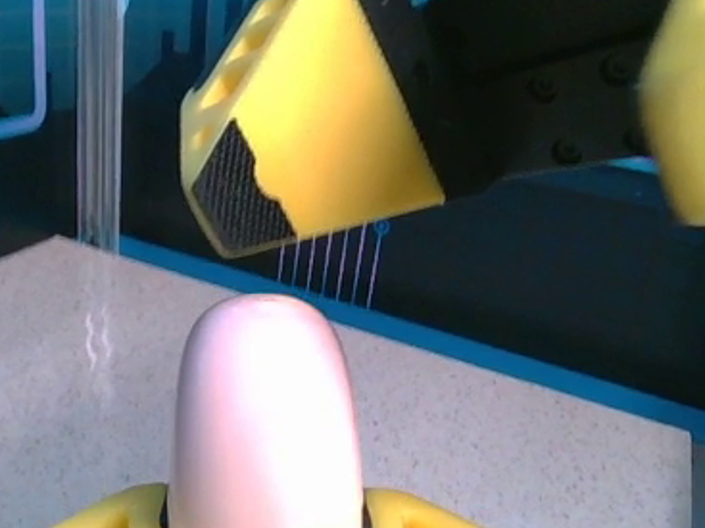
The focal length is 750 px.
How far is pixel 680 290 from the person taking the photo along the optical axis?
70.4cm

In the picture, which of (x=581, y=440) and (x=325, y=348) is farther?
(x=581, y=440)

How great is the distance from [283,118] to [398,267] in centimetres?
67.6

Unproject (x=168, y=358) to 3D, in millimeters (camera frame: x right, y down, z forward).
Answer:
(-166, 85, 659)

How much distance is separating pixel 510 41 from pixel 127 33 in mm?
772

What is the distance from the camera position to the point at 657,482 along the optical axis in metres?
0.595

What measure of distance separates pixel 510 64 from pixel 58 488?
1.438 feet

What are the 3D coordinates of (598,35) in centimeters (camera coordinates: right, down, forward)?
(4.7, -4.4, 15.0)

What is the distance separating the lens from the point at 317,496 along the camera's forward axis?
0.229ft

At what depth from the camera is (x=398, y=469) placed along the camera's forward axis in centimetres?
56.2

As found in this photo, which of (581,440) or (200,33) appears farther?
(200,33)

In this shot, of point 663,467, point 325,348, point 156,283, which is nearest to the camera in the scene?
point 325,348

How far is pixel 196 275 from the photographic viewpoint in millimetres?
866

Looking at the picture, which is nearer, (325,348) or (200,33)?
(325,348)

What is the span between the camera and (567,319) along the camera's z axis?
0.750 metres

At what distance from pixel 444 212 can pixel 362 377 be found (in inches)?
7.64

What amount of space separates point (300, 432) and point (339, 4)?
96 millimetres

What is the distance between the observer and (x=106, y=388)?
23.59 inches

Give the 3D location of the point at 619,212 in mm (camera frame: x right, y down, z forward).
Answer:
(237, -47, 703)

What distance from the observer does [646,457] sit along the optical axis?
62.3 centimetres

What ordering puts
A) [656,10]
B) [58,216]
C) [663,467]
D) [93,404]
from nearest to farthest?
[656,10] → [93,404] → [663,467] → [58,216]

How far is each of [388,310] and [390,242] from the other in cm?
7.6

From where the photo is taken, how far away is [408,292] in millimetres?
806
